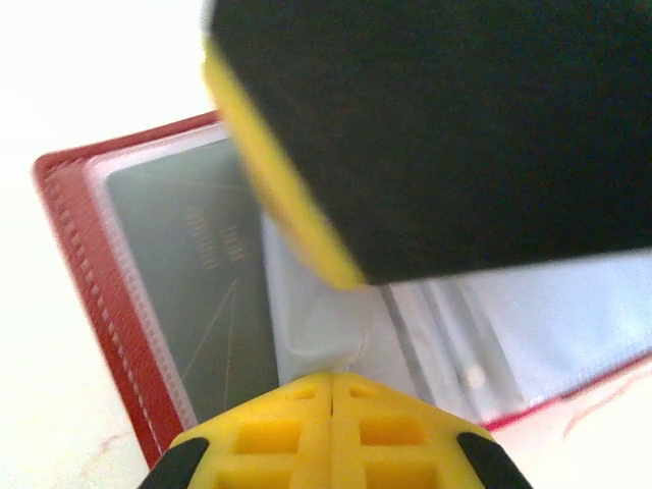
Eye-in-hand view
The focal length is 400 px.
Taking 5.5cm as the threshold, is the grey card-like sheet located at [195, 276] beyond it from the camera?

Yep

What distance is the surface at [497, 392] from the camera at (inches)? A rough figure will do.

4

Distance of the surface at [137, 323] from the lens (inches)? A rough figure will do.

4

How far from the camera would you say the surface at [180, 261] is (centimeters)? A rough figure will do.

10

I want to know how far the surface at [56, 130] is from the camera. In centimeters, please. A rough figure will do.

10

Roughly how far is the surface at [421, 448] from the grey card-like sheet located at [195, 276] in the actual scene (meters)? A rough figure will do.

0.06

